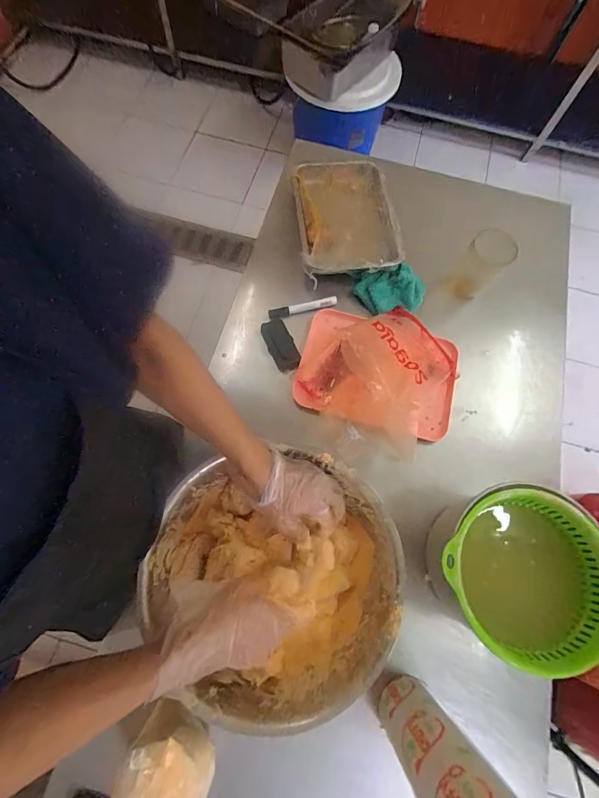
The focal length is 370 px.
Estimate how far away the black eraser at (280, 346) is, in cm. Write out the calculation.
Opposite edges: (269, 320), (292, 371)
Real size ≈ 11.3 cm
Apparent size = √((292 − 269)² + (371 − 320)²) = 56 px
Depth = focal length × real size ÷ apparent size = 370 × 11.3 ÷ 56 = 74.7 cm
